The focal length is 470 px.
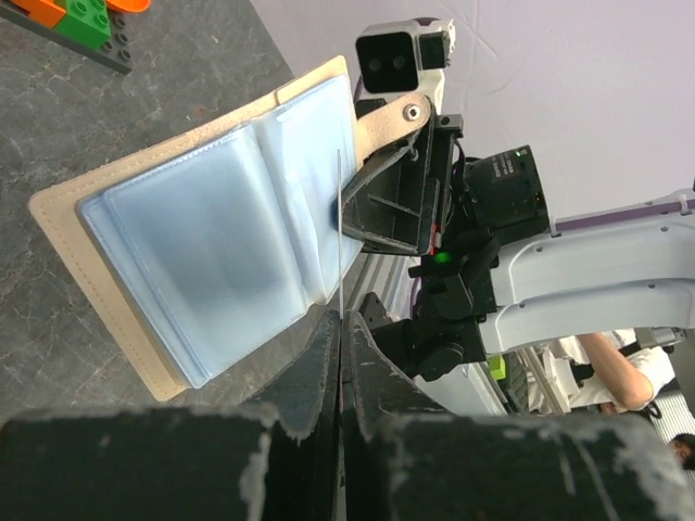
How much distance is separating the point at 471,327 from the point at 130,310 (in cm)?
33.2

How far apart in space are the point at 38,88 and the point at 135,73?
96mm

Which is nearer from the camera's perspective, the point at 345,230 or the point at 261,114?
the point at 261,114

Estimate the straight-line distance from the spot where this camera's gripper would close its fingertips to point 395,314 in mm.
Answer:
524

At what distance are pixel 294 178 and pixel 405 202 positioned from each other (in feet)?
0.362

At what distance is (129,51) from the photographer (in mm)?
392

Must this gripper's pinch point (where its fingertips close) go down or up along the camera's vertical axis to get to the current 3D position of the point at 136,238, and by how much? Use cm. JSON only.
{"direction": "up", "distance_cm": 2.7}

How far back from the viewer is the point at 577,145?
0.653 m

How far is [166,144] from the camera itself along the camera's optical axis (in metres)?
0.165

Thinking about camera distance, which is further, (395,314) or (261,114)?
(395,314)

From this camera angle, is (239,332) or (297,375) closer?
(297,375)

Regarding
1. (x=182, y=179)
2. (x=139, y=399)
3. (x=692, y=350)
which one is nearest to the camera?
(x=182, y=179)

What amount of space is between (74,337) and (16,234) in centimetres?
6.5

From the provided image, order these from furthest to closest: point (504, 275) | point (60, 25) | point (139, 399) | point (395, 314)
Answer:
point (395, 314), point (504, 275), point (60, 25), point (139, 399)

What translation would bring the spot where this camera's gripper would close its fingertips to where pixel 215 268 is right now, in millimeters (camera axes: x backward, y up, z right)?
(-39, 16, -51)

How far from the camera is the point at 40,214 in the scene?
0.483ft

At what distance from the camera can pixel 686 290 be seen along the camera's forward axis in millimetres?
369

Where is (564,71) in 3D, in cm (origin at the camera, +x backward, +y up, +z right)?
(-61.2, 24.8, 28.4)

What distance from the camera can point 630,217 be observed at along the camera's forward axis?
0.375 metres

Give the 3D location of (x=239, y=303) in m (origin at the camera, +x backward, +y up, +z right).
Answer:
(-0.200, -0.018, -0.046)

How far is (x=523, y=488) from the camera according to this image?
0.099 feet

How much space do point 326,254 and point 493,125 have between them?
527mm

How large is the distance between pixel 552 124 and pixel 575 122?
0.029 m

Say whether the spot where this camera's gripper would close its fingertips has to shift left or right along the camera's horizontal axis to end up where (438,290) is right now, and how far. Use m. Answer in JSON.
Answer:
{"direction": "right", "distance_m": 0.080}

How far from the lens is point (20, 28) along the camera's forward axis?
1.017 ft

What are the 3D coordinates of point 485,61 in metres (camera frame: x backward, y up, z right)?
(-0.629, 0.268, 0.186)

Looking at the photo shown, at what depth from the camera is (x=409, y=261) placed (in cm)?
78.2
